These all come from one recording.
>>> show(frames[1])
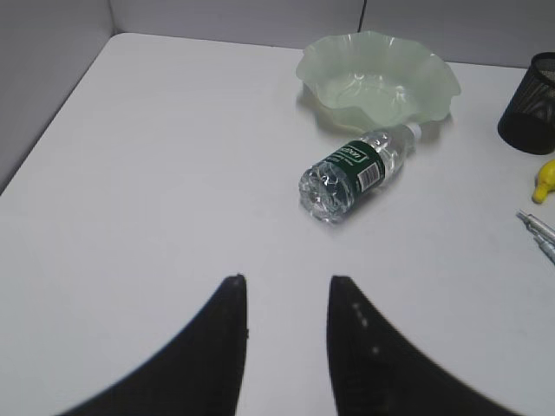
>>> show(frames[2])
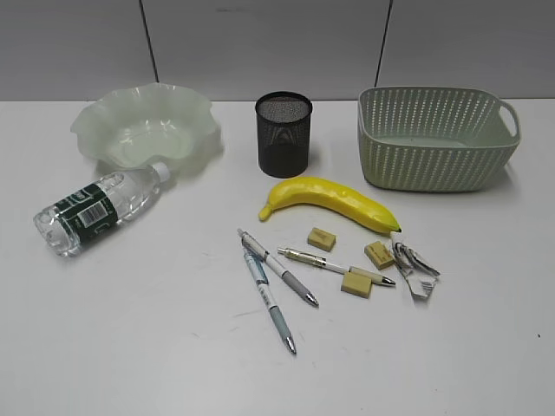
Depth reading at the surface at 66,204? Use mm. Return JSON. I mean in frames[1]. {"value_mm": 458}
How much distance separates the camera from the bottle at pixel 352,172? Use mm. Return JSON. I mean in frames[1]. {"value_mm": 434}
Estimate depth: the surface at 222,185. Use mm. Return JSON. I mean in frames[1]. {"value_mm": 491}
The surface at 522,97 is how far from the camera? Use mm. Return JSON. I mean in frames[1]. {"value_mm": 543}
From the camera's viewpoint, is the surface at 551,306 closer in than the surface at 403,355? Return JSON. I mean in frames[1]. {"value": false}
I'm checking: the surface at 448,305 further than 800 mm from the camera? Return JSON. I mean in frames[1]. {"value": false}
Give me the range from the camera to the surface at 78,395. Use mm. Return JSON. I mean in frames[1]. {"value_mm": 332}
